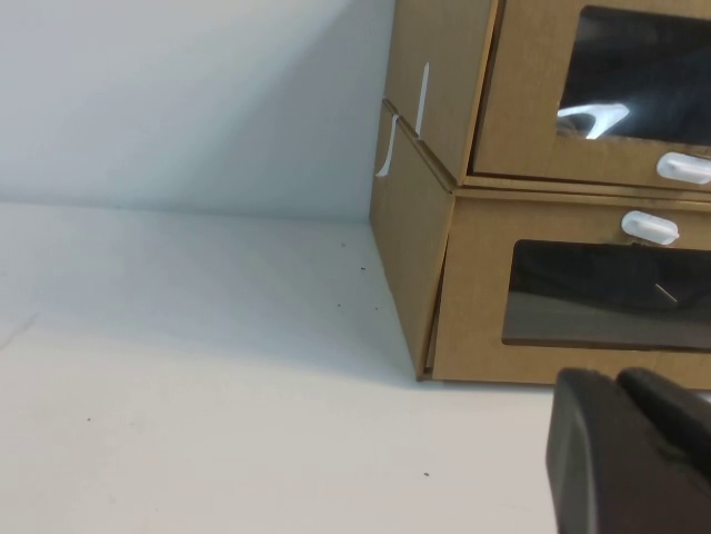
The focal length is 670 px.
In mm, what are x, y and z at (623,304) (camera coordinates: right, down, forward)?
(186, 19, 457)

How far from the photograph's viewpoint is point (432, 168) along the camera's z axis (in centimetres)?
46.0

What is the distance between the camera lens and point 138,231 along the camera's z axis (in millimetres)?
681

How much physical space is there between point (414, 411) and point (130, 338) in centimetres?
21.2

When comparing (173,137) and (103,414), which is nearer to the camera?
(103,414)

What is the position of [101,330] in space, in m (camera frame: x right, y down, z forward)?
(-0.181, 0.040, 0.495)

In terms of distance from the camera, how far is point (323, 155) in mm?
745

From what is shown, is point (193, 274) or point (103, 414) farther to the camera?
point (193, 274)

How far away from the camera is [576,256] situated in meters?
0.439

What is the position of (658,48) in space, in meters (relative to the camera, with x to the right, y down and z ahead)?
(0.177, -0.130, 0.388)

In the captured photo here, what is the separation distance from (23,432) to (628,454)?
0.378 m

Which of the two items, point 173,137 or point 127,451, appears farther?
point 173,137

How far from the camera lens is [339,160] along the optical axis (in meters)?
0.750

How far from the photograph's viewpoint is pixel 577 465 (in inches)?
3.93

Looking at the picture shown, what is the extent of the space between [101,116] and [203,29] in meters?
0.140

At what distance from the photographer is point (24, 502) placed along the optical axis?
1.109 feet

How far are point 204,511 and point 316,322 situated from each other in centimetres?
21.5

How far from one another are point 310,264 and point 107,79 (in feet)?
0.922

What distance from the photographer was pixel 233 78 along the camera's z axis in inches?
27.45

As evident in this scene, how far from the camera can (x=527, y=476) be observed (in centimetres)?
39.1

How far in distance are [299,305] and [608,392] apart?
0.464 m
